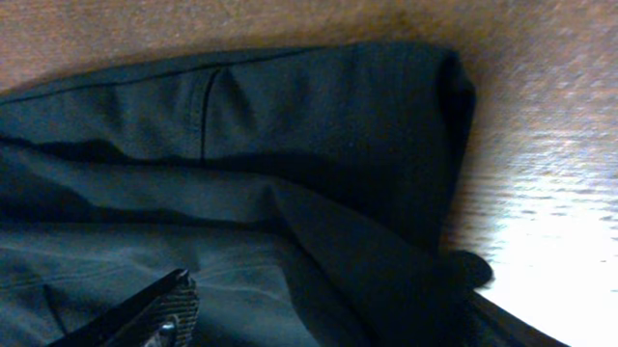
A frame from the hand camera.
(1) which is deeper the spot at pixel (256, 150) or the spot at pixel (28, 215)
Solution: spot at pixel (28, 215)
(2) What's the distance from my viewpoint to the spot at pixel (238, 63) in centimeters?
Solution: 9.0
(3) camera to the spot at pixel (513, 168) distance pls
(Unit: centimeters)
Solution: 7.9
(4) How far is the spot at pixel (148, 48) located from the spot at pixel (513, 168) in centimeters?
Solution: 11.3
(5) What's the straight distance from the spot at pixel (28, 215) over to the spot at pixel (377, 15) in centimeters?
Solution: 17.2
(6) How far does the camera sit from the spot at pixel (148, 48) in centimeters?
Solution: 10.0
